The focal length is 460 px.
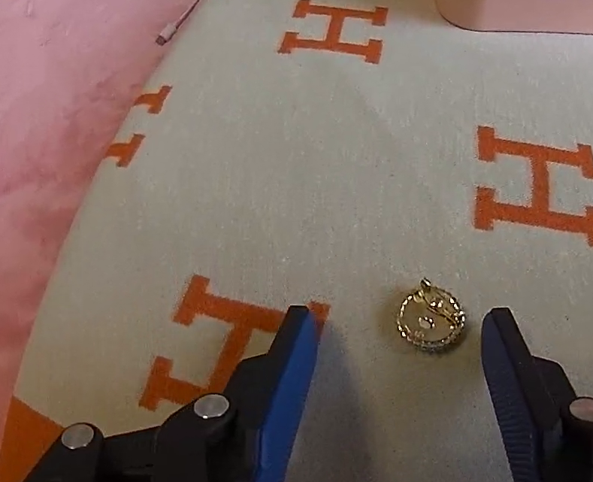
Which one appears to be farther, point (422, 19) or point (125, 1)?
point (125, 1)

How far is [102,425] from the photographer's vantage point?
127 mm

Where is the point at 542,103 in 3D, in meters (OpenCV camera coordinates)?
(0.096, -0.054, 0.158)

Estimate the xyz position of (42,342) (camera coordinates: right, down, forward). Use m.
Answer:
(-0.091, 0.036, 0.143)

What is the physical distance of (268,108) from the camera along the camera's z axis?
0.579ft

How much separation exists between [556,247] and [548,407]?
0.073 m

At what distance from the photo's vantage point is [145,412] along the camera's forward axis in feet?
0.418

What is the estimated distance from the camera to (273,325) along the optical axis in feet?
0.441

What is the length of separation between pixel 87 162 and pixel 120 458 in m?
0.336

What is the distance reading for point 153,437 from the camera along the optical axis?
0.084 m

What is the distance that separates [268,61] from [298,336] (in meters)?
0.131

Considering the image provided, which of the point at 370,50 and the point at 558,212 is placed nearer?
the point at 558,212

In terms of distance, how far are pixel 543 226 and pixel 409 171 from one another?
4.9 cm

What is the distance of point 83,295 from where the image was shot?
0.150 m

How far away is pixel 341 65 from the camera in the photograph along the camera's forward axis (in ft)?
0.600

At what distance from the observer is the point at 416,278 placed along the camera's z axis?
0.133 m

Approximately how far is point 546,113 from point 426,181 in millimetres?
61

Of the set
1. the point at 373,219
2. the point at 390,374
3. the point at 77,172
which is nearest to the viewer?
the point at 390,374

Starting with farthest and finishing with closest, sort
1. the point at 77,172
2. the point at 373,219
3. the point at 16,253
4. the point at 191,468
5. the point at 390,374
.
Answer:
the point at 77,172
the point at 16,253
the point at 373,219
the point at 390,374
the point at 191,468

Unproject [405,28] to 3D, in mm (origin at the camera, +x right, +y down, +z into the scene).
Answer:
(47, -96, 190)

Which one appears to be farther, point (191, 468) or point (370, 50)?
point (370, 50)

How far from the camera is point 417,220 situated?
0.468 ft

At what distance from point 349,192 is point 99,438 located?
10.7 cm
